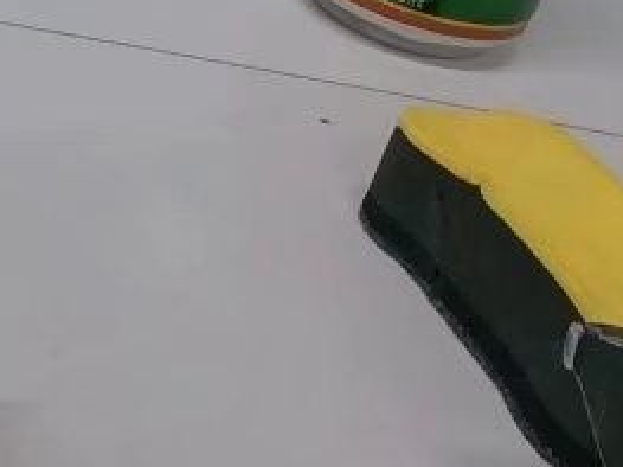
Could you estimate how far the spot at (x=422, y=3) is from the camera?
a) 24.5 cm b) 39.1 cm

a) 24.5 cm

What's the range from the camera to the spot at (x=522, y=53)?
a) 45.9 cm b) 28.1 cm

b) 28.1 cm

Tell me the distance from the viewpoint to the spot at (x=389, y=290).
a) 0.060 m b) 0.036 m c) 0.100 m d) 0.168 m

d) 0.168 m

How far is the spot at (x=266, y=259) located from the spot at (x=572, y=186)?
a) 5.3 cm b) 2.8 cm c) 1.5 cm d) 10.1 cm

a) 5.3 cm

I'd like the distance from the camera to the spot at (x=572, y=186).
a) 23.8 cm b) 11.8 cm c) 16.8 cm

c) 16.8 cm

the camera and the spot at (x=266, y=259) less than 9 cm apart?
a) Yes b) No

b) No

